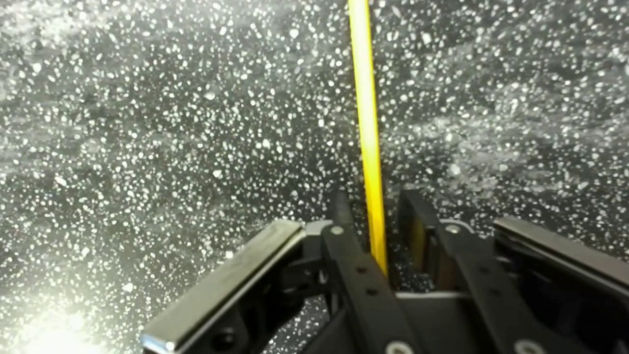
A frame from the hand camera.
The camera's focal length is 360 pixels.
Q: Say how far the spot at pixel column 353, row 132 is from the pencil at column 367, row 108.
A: 1.3 centimeters
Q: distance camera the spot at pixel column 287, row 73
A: 15.2 centimeters
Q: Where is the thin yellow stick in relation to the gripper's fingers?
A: The near end of the yellow stick is between the gripper's two fingers.
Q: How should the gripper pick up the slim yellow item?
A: Close gently on its sides.
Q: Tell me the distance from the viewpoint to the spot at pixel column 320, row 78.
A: 15.3 centimeters
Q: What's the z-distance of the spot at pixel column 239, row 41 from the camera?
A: 14.8 centimeters
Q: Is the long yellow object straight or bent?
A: Straight
